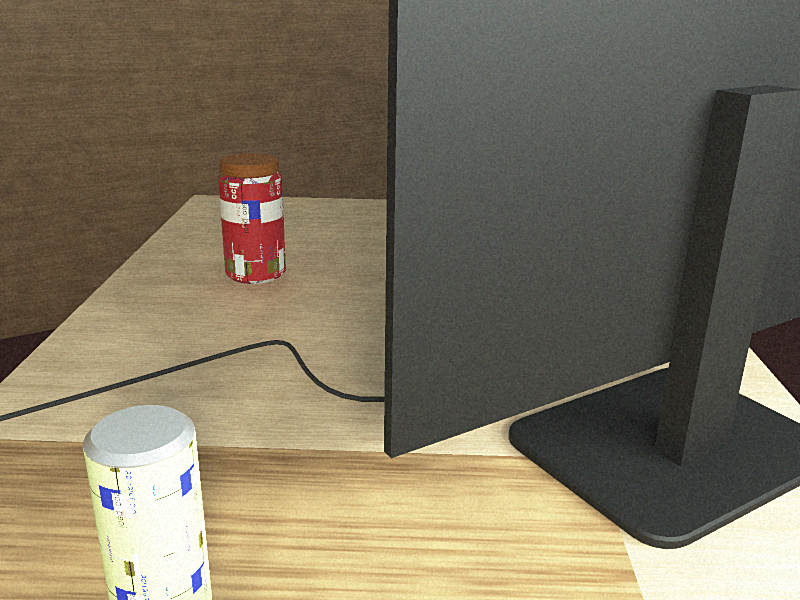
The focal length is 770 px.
How far is point <734, 519> from me, looking through this camera? Measure in centimetres. Number only.
52.9

Between point <721, 22> and the jar located at <252, 217>, which is further from where the shot was taken?
jar located at <252, 217>

Would you say point <379, 241> or point <74, 438> is farther from the camera?
point <379, 241>

Please estimate how far point <721, 22> lies from point <606, 478>. Measure in centimetres. Number only.
31.5

Determine the distance from point <744, 463> to the jar located at <252, 217>. Measure in centimetres. Number only.
56.7

Distance from camera: which is greater, point <39, 79> or point <744, 463>?
point <39, 79>

